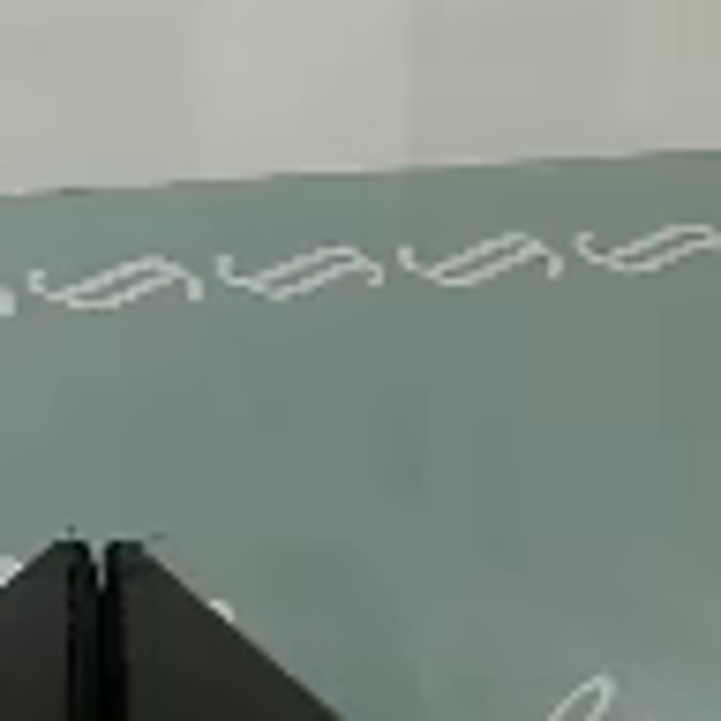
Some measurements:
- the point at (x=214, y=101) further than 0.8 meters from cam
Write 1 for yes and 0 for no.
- 0
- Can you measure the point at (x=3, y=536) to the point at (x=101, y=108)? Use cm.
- Around 8.3 centimeters
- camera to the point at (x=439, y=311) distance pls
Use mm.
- Around 347 millimeters
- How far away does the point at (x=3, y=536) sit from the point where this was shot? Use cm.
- Around 33.6 centimeters
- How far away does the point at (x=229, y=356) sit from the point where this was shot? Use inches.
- Around 13.3 inches
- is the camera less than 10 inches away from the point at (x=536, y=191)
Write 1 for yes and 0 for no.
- 0
